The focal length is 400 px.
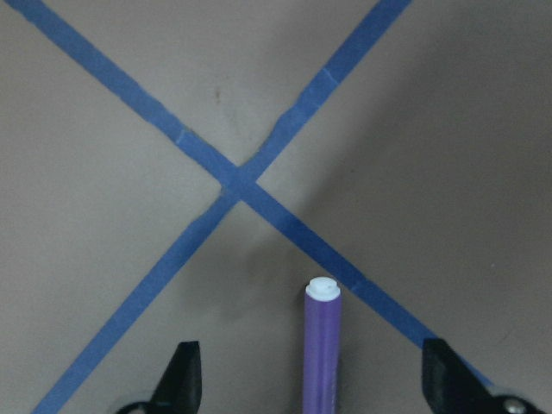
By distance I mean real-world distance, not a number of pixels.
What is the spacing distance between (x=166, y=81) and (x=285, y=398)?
159 mm

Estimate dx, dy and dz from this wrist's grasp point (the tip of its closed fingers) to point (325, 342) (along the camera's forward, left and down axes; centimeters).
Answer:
(1.9, -0.9, 0.3)

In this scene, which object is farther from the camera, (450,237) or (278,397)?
(278,397)

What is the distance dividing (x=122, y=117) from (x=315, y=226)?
0.095 m

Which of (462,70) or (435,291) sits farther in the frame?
(435,291)

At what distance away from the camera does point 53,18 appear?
6.34 inches

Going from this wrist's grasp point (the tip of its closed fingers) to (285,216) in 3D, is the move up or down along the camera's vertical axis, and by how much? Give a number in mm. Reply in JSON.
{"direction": "up", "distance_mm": 54}

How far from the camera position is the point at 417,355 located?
19.3 cm

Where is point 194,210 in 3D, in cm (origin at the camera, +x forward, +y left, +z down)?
(17.8, 3.7, 0.1)

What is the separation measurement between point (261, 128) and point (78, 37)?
0.272 ft

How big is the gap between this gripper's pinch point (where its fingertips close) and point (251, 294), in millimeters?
41

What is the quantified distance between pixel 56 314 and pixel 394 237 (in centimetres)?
16.3

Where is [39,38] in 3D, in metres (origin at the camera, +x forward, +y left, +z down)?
(0.163, 0.098, -0.070)

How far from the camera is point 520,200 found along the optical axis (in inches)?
6.86

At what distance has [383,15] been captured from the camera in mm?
158

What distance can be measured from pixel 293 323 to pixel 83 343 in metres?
0.103

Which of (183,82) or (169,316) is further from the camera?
(169,316)

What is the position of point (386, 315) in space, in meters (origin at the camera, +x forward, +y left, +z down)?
(0.188, -0.051, 0.050)

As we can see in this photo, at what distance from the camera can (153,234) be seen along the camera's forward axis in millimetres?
181

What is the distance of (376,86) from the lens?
16.5 centimetres

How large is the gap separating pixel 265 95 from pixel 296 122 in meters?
0.017

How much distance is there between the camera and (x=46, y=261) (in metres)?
0.185

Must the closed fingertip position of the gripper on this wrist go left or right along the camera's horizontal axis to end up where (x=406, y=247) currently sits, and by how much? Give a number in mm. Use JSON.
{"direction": "right", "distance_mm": 45}

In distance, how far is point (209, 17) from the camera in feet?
0.525

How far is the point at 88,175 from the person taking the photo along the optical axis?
0.175m
